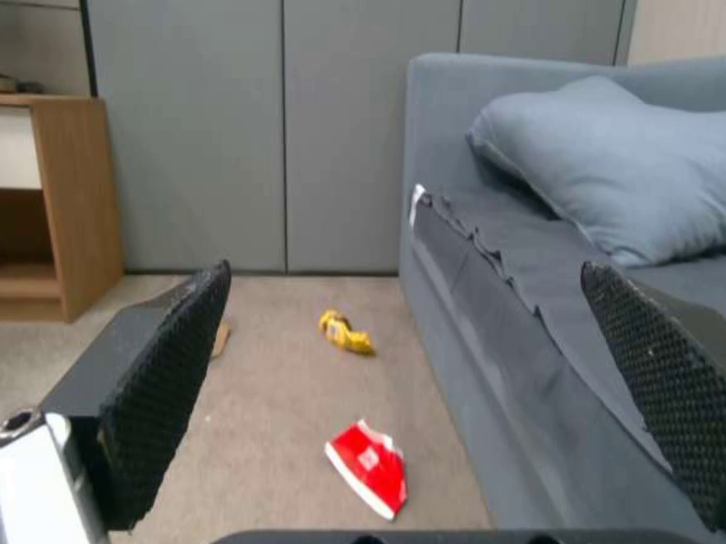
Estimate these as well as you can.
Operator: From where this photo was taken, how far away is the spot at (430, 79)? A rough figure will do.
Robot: 121cm.
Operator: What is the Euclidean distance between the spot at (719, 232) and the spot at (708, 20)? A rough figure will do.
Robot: 82cm.
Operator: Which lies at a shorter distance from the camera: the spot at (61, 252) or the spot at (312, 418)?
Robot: The spot at (312, 418).
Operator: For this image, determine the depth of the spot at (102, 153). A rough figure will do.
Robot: 125cm.
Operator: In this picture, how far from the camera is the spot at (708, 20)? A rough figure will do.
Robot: 110cm.
